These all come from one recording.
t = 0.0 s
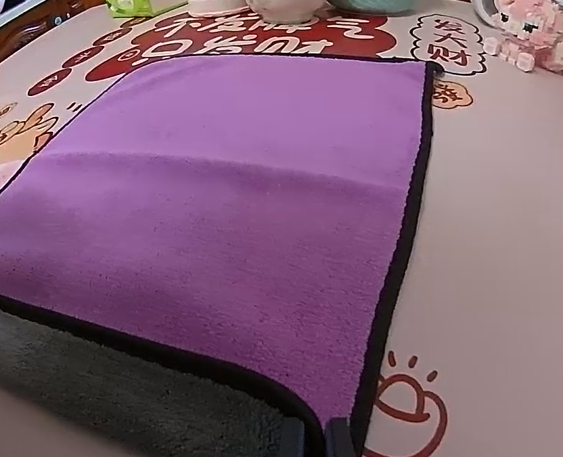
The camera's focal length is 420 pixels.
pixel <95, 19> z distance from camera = 65.1 centimeters
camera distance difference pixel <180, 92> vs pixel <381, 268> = 14.5 centimeters
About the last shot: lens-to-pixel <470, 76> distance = 34.1 centimeters
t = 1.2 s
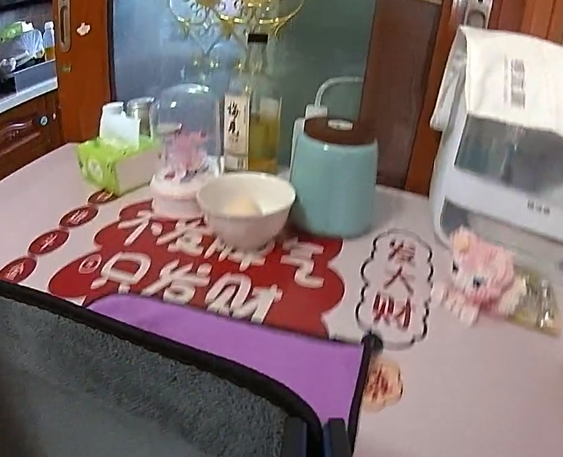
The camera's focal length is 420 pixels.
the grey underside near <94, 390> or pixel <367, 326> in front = the grey underside near <94, 390>
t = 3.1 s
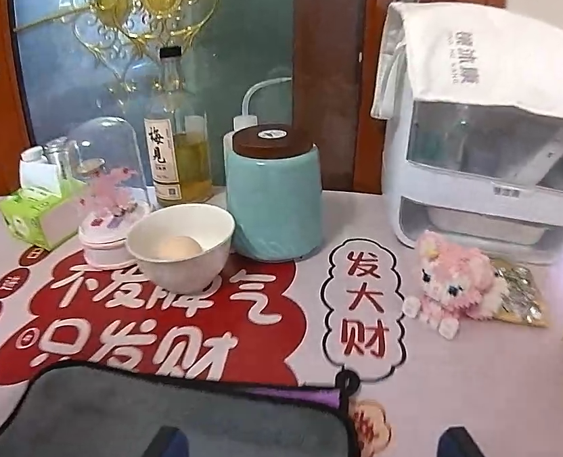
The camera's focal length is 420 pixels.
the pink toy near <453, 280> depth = 34.7 centimeters
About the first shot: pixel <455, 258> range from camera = 18.9 centimeters
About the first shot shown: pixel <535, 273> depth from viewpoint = 18.0 centimeters
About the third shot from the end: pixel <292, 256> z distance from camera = 19.2 centimeters
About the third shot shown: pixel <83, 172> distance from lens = 45.0 centimeters
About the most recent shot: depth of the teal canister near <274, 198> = 43.0 centimeters
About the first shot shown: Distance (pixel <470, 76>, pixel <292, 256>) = 27.5 centimeters
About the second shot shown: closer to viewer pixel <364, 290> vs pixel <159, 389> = pixel <159, 389>
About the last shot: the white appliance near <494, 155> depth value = 41.1 centimeters
